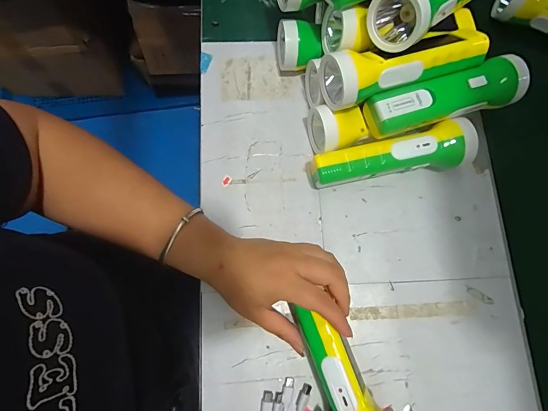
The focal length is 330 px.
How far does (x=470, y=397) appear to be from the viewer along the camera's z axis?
1.078 feet

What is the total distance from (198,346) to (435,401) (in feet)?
0.78

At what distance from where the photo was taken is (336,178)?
345mm

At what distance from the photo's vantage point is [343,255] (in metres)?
0.36

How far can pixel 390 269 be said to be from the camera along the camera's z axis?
357mm

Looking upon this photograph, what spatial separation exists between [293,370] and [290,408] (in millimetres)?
32

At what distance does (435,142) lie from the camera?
34.2cm

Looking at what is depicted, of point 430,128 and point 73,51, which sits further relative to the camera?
point 73,51

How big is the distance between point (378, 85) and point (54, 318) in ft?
1.02

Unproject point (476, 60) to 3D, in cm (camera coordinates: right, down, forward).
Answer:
(20.4, -14.6, 33.6)

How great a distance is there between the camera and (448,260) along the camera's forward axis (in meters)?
0.36

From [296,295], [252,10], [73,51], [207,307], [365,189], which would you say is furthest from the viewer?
[73,51]

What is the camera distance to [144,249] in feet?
0.99

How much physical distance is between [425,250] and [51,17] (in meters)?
0.98

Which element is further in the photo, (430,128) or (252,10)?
(252,10)

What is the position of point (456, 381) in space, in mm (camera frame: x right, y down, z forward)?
(181, 174, 331)

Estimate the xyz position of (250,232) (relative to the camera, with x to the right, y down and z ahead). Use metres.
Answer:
(-0.025, 0.029, 0.362)

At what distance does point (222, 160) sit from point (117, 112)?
0.95 metres

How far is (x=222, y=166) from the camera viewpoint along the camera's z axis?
14.84 inches

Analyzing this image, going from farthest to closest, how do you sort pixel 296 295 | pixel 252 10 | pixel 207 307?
pixel 252 10 > pixel 207 307 > pixel 296 295

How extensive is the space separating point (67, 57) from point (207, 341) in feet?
3.25

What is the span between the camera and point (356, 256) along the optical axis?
0.36m
